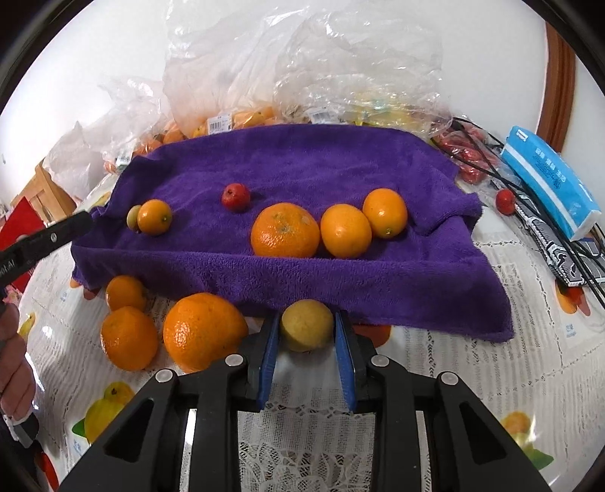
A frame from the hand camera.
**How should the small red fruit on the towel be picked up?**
Grip it gently from both sides with light pressure so it doesn't get squashed or roll away.

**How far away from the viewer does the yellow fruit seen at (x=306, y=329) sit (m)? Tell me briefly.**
Close to 0.101 metres.

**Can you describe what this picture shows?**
A black two-fingered gripper holds a round brownish fruit over a table with a patterned cloth, where several orange fruits and a small red one lie on and around a purple towel, with plastic bags of fruit behind.

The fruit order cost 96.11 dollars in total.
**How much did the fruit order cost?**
96.11 dollars

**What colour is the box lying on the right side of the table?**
The box is light blue with some white.

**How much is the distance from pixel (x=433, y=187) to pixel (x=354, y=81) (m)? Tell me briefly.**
They're about 0.162 metres apart.

